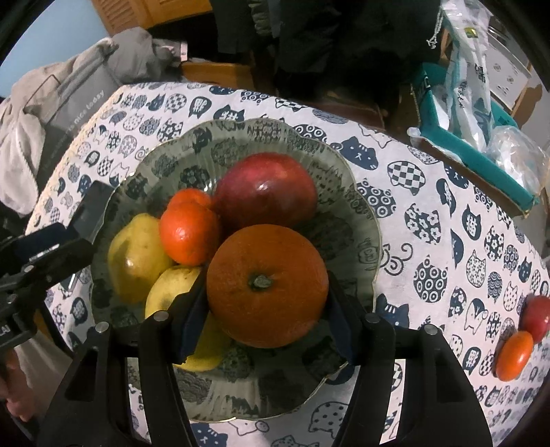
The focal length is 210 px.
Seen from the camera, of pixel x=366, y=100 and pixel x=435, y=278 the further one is pixel x=366, y=100.
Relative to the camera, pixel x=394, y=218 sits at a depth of 15 centimetres.
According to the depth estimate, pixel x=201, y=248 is 13 centimetres from the camera.
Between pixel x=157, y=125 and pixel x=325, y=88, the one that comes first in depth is pixel x=157, y=125.
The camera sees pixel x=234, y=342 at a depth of 16 centimetres.
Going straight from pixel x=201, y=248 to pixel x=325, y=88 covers 65 centimetres.
